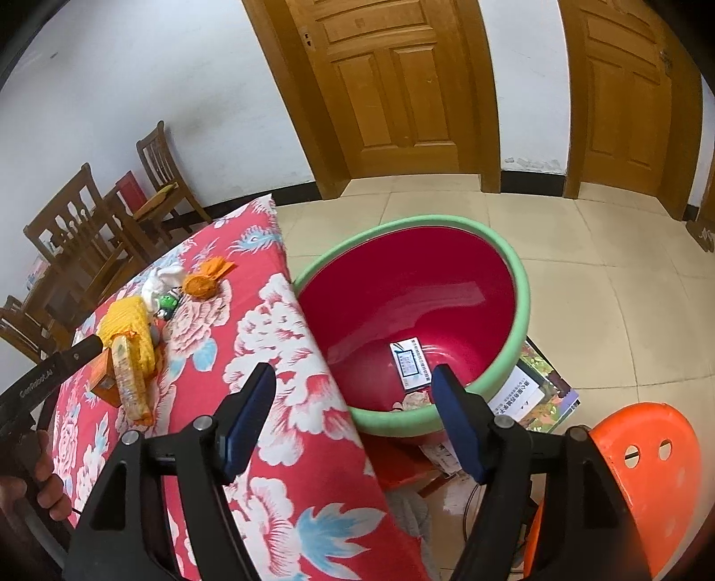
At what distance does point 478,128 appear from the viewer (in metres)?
1.057

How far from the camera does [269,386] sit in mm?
106

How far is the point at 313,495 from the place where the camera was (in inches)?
5.28

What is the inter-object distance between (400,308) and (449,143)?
1250 millimetres

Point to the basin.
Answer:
(519, 313)

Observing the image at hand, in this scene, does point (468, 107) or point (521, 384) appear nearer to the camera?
point (521, 384)

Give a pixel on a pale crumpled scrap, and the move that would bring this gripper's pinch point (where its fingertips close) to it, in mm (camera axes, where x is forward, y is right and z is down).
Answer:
(414, 400), offset (266, 89, 123)

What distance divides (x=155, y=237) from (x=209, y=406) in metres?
1.753

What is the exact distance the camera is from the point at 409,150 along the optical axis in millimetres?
1342

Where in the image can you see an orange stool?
[648,469]

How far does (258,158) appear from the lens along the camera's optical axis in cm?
141.3

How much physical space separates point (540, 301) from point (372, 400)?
2.270 feet

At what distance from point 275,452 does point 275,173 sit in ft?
5.315

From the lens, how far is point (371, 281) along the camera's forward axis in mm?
374

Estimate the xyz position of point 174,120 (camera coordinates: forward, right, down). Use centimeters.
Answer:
(123.4, -118.9, -115.4)

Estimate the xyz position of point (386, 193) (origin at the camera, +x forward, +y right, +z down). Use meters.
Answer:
(1.396, 0.166, -0.552)

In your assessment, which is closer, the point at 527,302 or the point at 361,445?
the point at 361,445

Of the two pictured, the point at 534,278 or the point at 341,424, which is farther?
the point at 534,278

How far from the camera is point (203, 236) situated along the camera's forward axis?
0.421 m

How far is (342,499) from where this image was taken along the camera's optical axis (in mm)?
129
